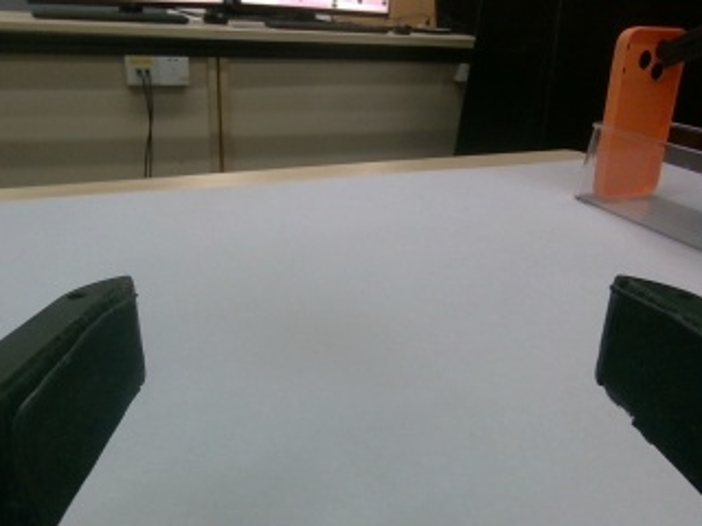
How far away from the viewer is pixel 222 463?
0.592ft

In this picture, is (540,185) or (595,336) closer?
(595,336)

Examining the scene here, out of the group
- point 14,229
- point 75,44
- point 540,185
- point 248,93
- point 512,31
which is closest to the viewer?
point 14,229

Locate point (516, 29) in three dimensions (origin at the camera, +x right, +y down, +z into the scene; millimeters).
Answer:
(453, -643, 1334)

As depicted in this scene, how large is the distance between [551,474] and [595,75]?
1.36 metres

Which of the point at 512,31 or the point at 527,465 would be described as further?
the point at 512,31

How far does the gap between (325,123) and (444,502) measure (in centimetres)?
158.3

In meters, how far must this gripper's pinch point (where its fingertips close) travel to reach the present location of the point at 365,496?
0.10

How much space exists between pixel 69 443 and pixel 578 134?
150.9 centimetres

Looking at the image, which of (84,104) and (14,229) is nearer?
(14,229)

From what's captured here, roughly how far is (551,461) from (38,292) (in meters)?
0.28

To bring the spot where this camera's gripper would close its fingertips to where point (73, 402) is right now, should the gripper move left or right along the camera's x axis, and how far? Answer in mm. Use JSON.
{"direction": "left", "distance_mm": 43}

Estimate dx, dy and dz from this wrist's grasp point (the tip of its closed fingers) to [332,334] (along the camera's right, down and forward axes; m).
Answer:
(-0.013, 0.031, 0.144)

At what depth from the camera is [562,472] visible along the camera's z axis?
194 millimetres

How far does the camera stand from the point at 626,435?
21.5cm

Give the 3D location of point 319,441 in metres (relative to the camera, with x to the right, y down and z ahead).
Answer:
(-0.013, 0.073, 0.195)

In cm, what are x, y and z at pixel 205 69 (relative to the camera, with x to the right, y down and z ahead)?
(-43.0, -57.0, 137.0)

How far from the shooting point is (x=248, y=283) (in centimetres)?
29.4

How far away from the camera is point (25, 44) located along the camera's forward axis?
1130 millimetres

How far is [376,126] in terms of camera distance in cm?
174.5

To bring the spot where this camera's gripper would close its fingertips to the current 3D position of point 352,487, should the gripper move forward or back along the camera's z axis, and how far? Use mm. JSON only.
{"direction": "forward", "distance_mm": 64}

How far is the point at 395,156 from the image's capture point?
1.85 meters

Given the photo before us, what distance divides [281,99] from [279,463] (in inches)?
58.88

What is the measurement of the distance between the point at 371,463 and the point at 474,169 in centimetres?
42.1

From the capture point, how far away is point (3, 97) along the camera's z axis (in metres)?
1.16

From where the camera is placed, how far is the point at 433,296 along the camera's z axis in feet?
0.98

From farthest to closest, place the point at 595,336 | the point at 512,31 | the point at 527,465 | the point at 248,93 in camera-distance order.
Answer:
the point at 248,93
the point at 512,31
the point at 595,336
the point at 527,465
